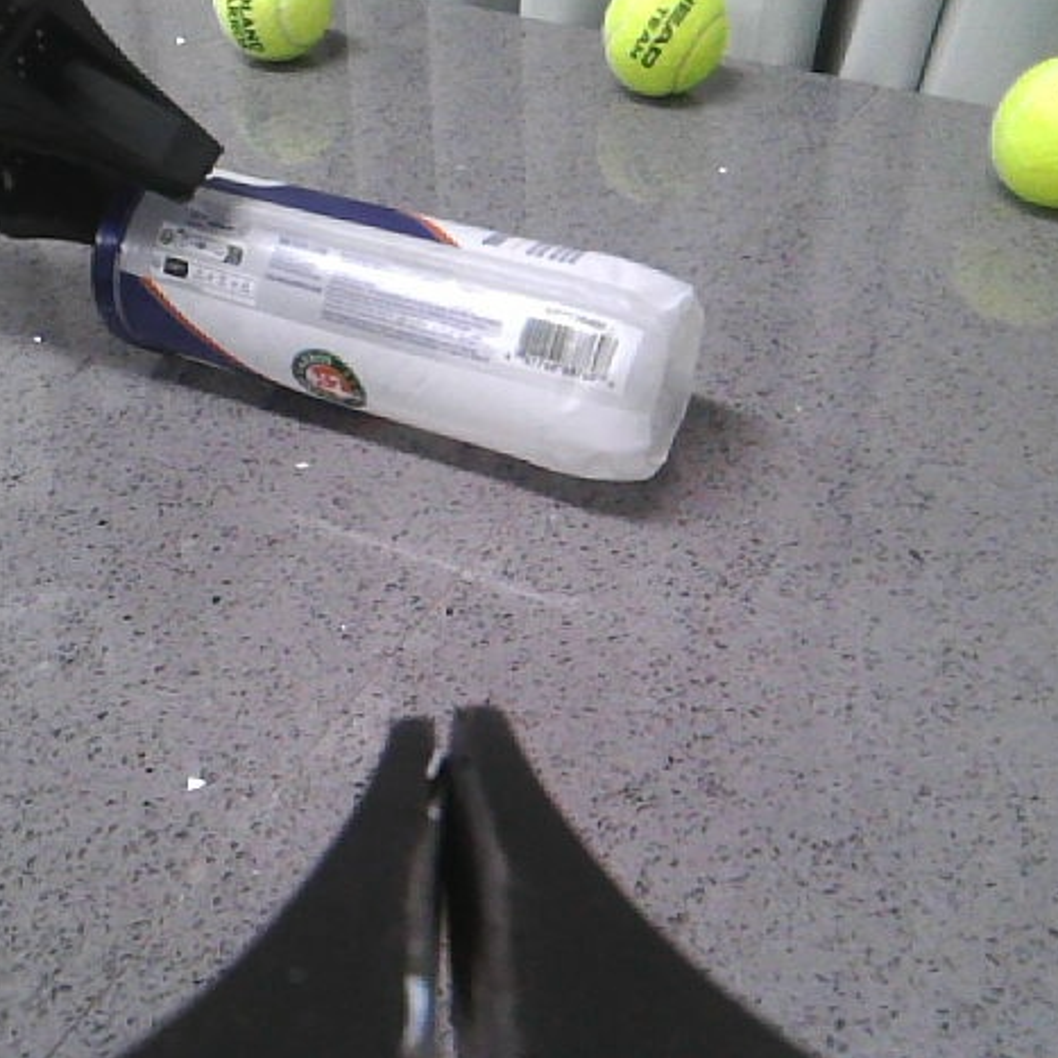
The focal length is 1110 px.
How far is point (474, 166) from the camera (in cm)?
57.0
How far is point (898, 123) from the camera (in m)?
0.589
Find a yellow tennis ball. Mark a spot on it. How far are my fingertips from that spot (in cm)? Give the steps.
Where the fingertips would meet: at (474, 798), depth ≈ 11.7 cm
Yellow tennis ball: at (275, 19), depth ≈ 64.5 cm
Ahead = object depth - fingertip depth = 64.5 - 11.7 = 52.8 cm
Right of the fingertips ≈ -10.1 cm
Down from the fingertips ≈ -30.4 cm
Total distance = sqrt(ahead^2 + right^2 + down^2) = sqrt(52.8^2 + (-10.1)^2 + (-30.4)^2) = 61.8 cm
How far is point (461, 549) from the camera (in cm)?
37.2
